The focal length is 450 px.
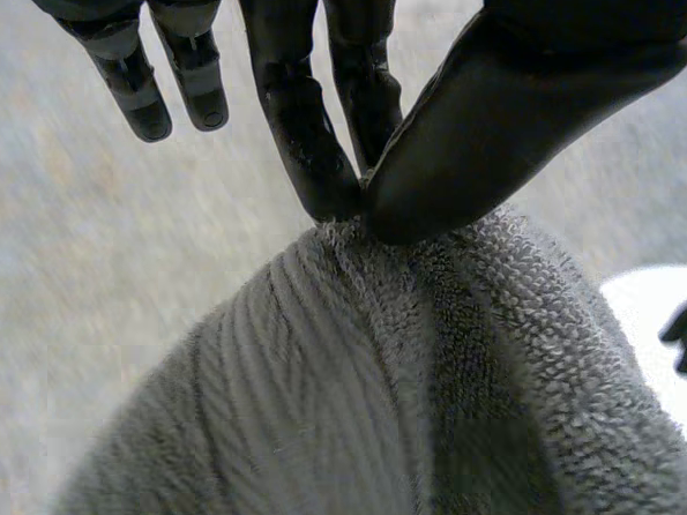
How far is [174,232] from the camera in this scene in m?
0.645

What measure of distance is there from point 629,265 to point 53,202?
102.0cm

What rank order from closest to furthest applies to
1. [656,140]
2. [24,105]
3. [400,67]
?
[24,105], [400,67], [656,140]

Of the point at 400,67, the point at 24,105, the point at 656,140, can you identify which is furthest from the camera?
the point at 656,140

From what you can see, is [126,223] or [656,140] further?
[656,140]

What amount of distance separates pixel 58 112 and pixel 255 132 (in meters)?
0.261

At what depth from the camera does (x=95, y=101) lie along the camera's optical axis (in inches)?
24.13

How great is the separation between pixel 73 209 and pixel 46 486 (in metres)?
0.369

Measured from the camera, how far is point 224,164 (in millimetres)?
666

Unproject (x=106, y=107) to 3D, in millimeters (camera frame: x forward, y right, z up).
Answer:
(617, -325, 205)

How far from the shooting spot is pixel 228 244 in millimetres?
667

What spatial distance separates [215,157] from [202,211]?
0.082m

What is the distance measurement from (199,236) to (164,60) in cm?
25.4

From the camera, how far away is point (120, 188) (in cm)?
62.3

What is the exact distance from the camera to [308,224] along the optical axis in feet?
2.308

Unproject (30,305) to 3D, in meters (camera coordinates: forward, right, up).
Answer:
(0.589, -0.410, -0.063)

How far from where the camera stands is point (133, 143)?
24.73 inches

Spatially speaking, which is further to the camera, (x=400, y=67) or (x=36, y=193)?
(x=400, y=67)

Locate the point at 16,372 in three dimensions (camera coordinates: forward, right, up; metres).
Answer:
(0.584, -0.425, -0.149)

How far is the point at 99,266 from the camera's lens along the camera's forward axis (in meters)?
0.614

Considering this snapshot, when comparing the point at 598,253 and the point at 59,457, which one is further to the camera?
the point at 598,253

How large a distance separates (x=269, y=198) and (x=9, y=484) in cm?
50.9

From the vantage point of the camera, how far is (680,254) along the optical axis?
963mm
